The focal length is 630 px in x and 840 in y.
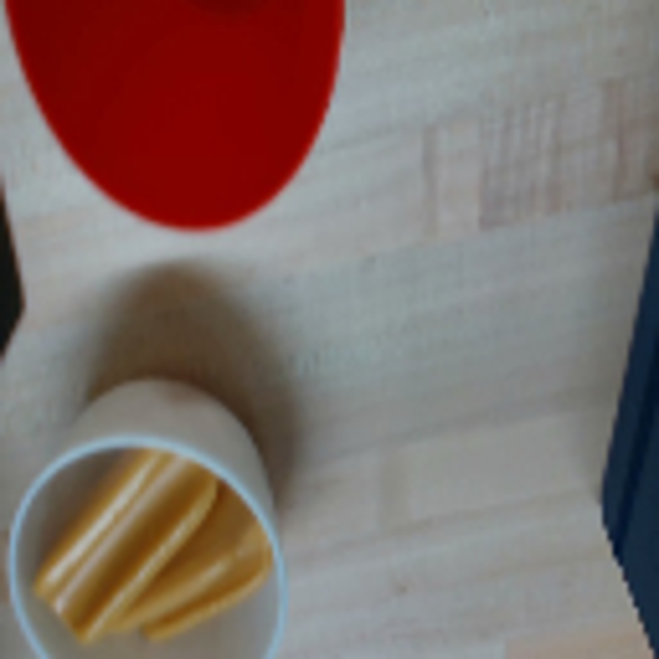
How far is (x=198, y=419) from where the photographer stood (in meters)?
0.228

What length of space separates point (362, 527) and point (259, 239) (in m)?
0.115

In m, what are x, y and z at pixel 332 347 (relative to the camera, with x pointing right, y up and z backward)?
(0.001, -0.006, -0.254)

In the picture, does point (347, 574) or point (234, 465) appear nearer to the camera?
point (234, 465)

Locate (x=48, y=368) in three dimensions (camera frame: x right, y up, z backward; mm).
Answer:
(-111, -12, -252)

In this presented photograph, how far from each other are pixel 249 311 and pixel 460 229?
0.278 ft

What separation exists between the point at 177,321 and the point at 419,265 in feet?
0.313

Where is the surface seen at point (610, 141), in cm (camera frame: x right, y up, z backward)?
(10.1, 5.0, -23.1)

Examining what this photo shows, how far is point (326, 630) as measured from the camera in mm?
316

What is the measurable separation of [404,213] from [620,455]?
4.81 inches

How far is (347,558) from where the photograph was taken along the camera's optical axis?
29.8cm

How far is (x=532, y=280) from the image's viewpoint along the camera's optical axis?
24.8cm

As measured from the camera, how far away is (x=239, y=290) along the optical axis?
0.245 meters

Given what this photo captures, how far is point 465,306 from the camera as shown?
0.250 meters

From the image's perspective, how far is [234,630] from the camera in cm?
26.8

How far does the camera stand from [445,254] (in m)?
0.245

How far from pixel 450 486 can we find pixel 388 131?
123mm

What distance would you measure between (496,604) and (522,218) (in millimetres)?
150

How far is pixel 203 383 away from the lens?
25.8 centimetres
